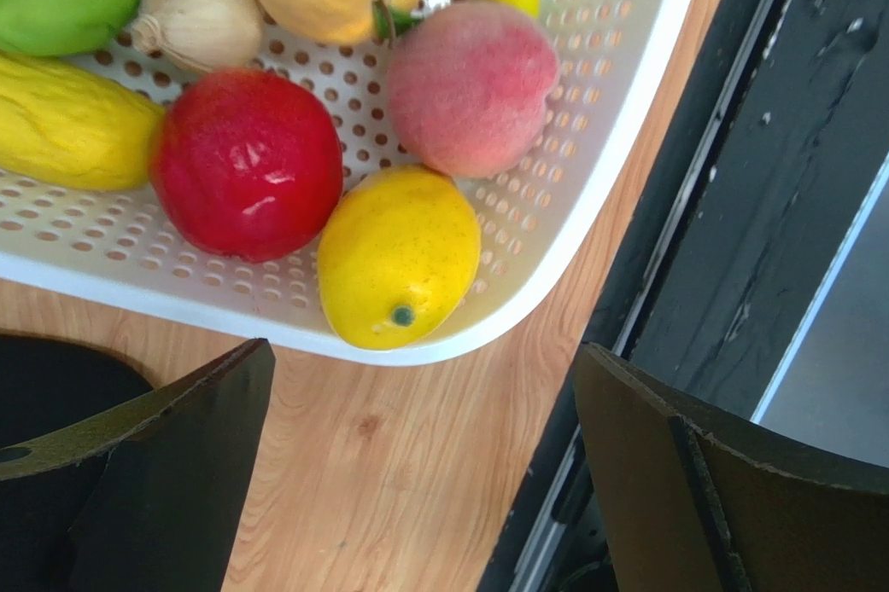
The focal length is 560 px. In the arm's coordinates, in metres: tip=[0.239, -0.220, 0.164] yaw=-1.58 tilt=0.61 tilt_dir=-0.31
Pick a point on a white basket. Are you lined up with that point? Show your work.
White basket: at (90, 245)
Spot straight below the gripper: (404, 320)
Error right in the picture ≈ -0.109 m
Error up in the picture ≈ 0.016 m
Picture right, in the arm's axes = (cos(yaw), sin(yaw)) = (cos(-1.58), sin(-1.58)) = (-0.009, -1.000)
Picture up, in the arm's axes = (-sin(yaw), cos(yaw)) = (1.000, -0.009)
Move = error right · picture right + error up · picture up = -0.109 · (-0.009, -1.000) + 0.016 · (1.000, -0.009) = (0.017, 0.109) m
Target = tip + move = (0.239, -0.220) + (0.017, 0.109) = (0.256, -0.111) m
Length of the move = √(0.017² + 0.109²) = 0.110 m
Lined up (within 0.02 m)? 0.110 ≥ 0.02, so no
